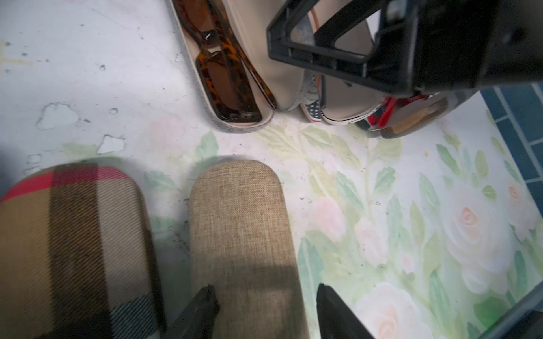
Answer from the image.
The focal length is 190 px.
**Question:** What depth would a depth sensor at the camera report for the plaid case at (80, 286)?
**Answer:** I'd say 83 mm.

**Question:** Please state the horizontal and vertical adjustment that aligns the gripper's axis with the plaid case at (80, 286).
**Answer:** Needs 81 mm left and 12 mm up to point at the plaid case at (80, 286).

